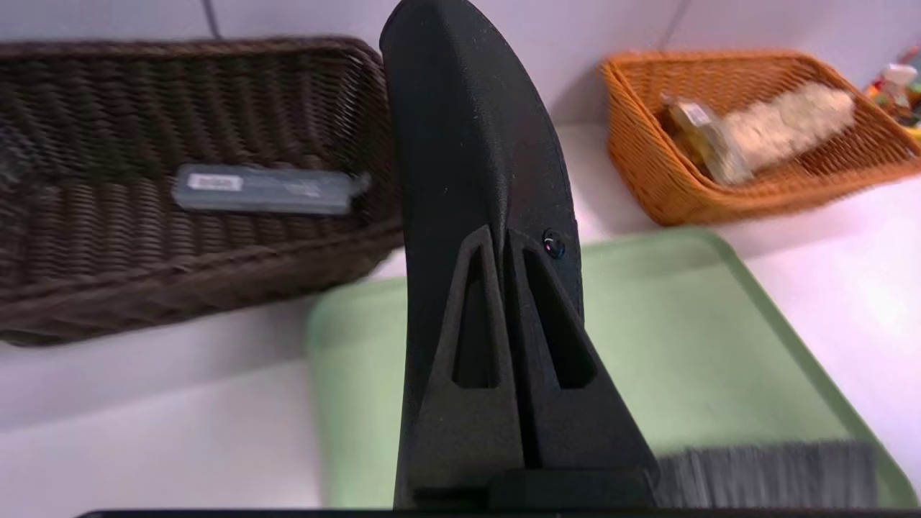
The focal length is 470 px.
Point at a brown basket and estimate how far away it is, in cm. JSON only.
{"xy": [144, 216], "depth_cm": 34.7}
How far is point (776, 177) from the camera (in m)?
0.520
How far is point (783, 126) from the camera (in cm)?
49.2
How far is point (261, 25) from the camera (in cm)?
32.6
